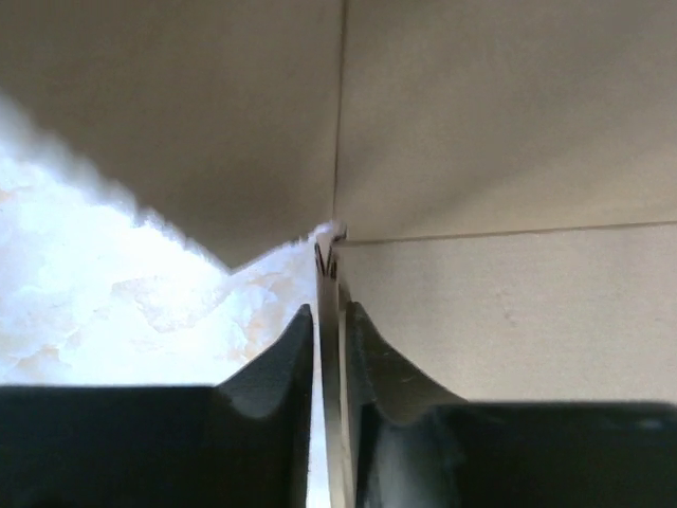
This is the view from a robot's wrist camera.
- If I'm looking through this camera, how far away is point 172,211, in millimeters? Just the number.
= 153
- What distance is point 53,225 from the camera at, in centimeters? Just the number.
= 15.3
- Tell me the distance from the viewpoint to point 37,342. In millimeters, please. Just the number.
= 169
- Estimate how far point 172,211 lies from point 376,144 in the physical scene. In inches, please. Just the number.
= 2.8
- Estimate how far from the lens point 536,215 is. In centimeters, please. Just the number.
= 15.7
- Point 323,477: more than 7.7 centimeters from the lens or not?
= Yep.
